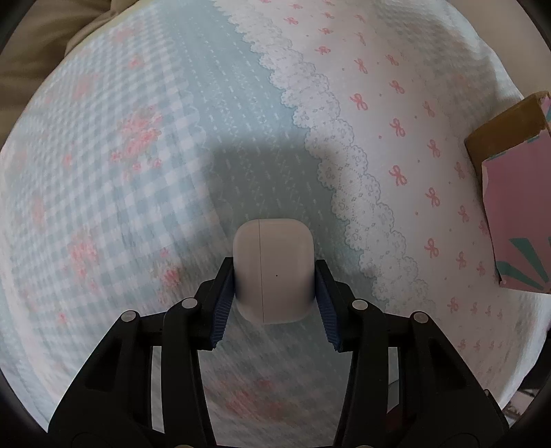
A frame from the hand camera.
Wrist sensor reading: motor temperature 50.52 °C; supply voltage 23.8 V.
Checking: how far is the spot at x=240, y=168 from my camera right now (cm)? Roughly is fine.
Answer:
Estimated at 14cm.
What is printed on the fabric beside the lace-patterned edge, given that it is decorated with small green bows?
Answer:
The bows are pink or red, not green.
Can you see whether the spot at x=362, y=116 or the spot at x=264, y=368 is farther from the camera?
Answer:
Looks like the spot at x=362, y=116.
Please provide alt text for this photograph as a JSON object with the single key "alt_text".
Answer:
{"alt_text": "Black gripper fingers on either side of a small rounded white object above a patterned fabric surface."}
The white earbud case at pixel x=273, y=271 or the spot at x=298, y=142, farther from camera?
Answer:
The spot at x=298, y=142 lies farther out.
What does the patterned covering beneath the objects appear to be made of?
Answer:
Fabric
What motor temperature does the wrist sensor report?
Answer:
The reported motor temperature is 50.52 °C.
